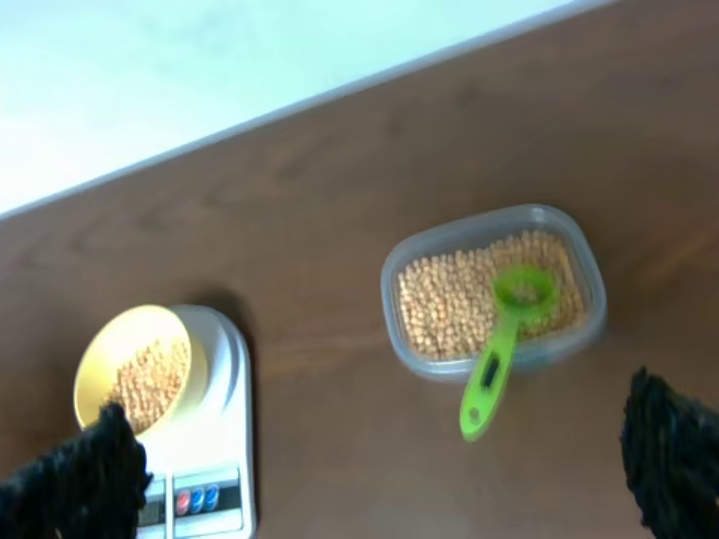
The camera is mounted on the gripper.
what depth is the point at (167, 259) at
(in centimetres) -> 58.4 cm
Tell me how far into the scene the point at (568, 190) sits, measured from the camera. (in centimetres) -> 46.0 cm
From this vantage point, how far off is the point at (445, 217), in centimetres? -> 49.0 cm
What's the depth of the point at (187, 502) in this frame, in centimetres? -> 42.3 cm
The point at (27, 93) is how far from the camera, in centimetres? -> 56.0 cm
Report the point-to-point distance between the point at (167, 259) and the point at (445, 217). (in centimetres) -> 33.4 cm
Please report the distance between the lens and the point at (718, 184). (in centimetres) -> 41.9 cm
